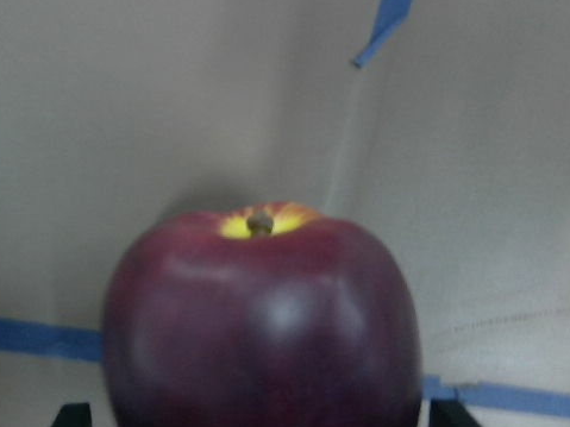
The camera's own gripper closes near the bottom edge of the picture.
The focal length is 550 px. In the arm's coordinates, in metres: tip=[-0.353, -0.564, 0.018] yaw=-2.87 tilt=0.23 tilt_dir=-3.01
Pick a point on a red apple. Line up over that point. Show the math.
Red apple: at (262, 339)
Where the gripper would land: (256, 414)
Error right in the picture ≈ -0.006 m
Error up in the picture ≈ 0.034 m
Picture right, in the arm's axes = (cos(yaw), sin(yaw)) = (cos(-2.87), sin(-2.87)) = (-0.963, -0.268)
Picture up, in the arm's axes = (-sin(yaw), cos(yaw)) = (0.268, -0.963)
Move = error right * picture right + error up * picture up = -0.006 * (-0.963, -0.268) + 0.034 * (0.268, -0.963) = (0.015, -0.031) m
Goal = tip + move = (-0.353, -0.564) + (0.015, -0.031) = (-0.338, -0.595) m
Distance to move = sqrt(0.015^2 + (-0.031)^2) = 0.034 m
Lined up before moving (within 0.02 m)? 0.034 >= 0.02, so no
